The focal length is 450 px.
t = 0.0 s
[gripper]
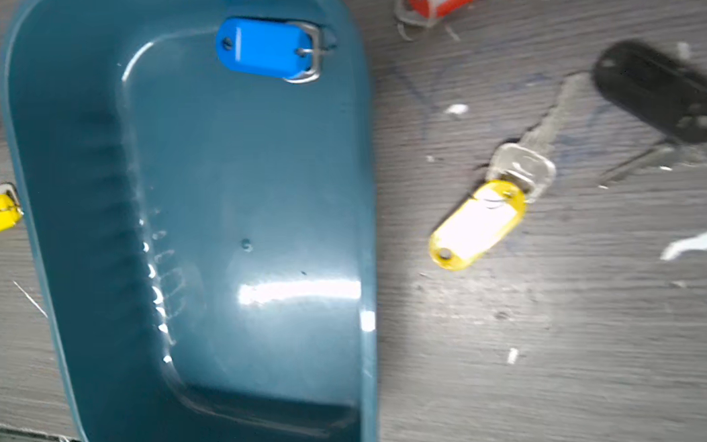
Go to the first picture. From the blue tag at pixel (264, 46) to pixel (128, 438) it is 21.2 centimetres.
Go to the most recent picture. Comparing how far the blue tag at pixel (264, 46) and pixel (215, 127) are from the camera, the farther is pixel (215, 127).
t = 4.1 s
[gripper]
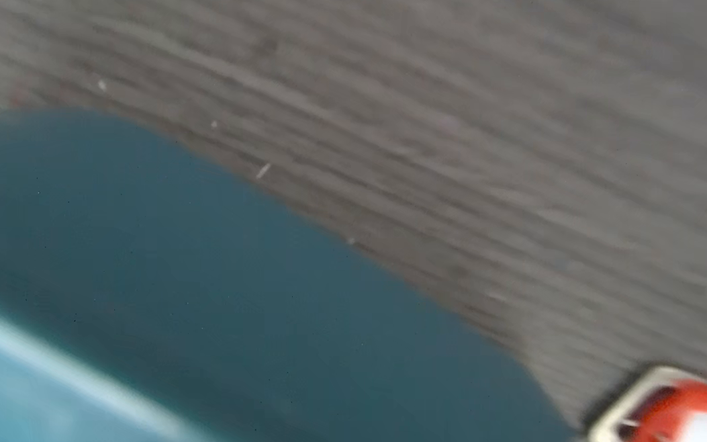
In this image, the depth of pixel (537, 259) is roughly 9.0 centimetres.
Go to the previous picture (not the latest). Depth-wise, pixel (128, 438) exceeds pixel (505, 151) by 4.0 centimetres.
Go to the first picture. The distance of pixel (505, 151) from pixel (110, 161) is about 20.3 centimetres.
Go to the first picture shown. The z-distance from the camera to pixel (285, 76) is 20.6 centimetres.
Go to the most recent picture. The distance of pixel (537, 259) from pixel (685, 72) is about 3.6 centimetres.
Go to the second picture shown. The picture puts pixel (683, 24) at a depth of 7.6 centimetres.
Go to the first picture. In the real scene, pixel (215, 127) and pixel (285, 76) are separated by 5.2 centimetres, point to point.
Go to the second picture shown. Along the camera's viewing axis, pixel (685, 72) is 7.8 centimetres out.
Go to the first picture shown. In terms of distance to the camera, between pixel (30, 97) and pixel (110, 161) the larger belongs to pixel (110, 161).
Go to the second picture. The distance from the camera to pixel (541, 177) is 8.5 centimetres.
